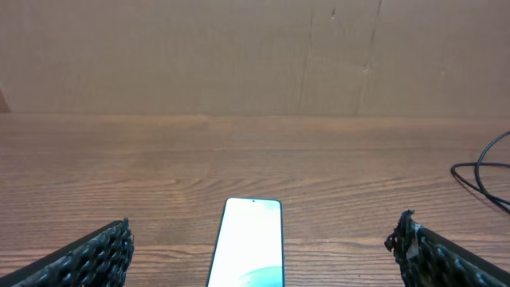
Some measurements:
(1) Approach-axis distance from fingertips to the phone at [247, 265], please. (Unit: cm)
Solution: 11 centimetres
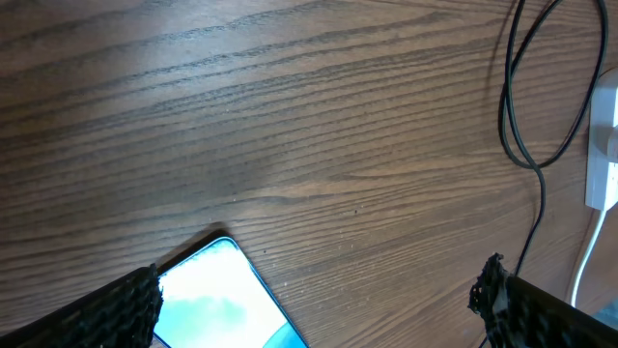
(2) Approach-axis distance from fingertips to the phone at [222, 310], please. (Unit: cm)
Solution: 8 centimetres
